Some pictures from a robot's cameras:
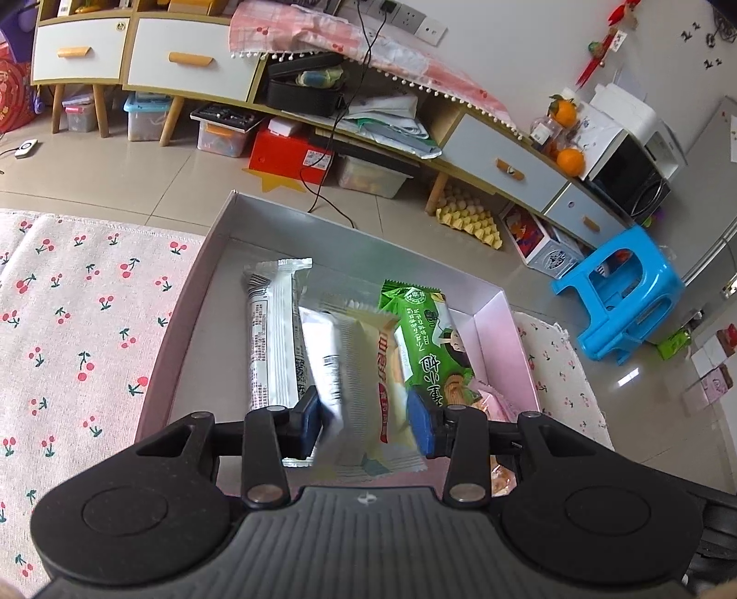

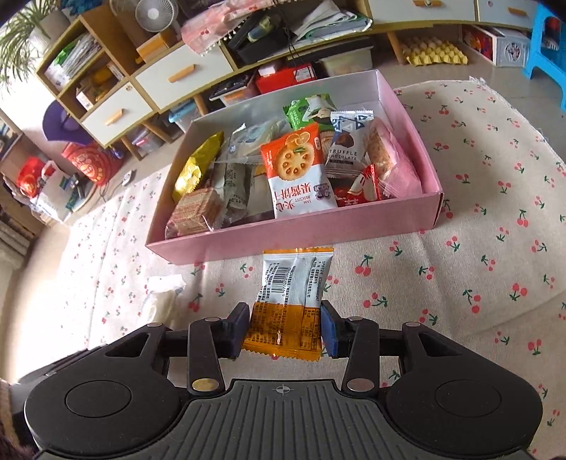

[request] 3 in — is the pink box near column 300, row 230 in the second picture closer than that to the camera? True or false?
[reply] False
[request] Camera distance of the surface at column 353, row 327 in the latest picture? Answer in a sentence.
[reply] The scene depth at the surface at column 353, row 327 in the latest picture is 3.6 in.
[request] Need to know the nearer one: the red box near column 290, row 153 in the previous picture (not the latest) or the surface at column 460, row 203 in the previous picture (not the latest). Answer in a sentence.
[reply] Measured from the camera, the closer of the red box near column 290, row 153 in the previous picture (not the latest) and the surface at column 460, row 203 in the previous picture (not the latest) is the red box near column 290, row 153 in the previous picture (not the latest).
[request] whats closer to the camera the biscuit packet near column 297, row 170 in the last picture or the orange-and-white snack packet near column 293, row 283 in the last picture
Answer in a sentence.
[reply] Between the biscuit packet near column 297, row 170 in the last picture and the orange-and-white snack packet near column 293, row 283 in the last picture, the one closer to the camera is the orange-and-white snack packet.
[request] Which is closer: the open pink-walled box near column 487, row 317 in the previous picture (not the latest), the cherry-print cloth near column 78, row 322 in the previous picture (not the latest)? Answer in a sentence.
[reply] Weighing the open pink-walled box near column 487, row 317 in the previous picture (not the latest) against the cherry-print cloth near column 78, row 322 in the previous picture (not the latest) for camera distance, the nearer is the cherry-print cloth.
